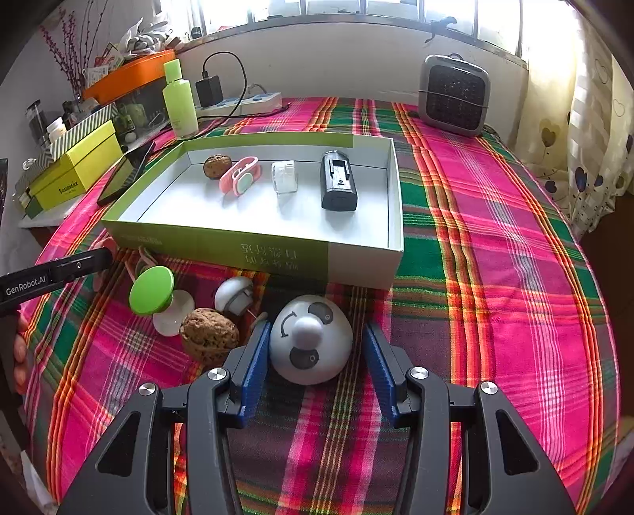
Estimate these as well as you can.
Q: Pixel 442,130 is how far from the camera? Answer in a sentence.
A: The range from the camera to pixel 442,130 is 318 mm.
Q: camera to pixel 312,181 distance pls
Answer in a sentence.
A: Pixel 312,181 lies at roughly 212 mm from the camera.
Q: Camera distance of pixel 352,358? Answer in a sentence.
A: The camera depth at pixel 352,358 is 118 mm.
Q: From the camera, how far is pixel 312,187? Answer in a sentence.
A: Pixel 312,187 lies at roughly 206 mm from the camera.
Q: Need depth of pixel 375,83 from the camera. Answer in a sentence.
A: From where the picture was taken, pixel 375,83 is about 453 mm away.
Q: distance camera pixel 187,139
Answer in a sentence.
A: Relative to the camera, pixel 187,139 sits at a depth of 339 mm.
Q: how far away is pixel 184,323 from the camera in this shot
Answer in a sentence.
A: Relative to the camera, pixel 184,323 sits at a depth of 106 mm.
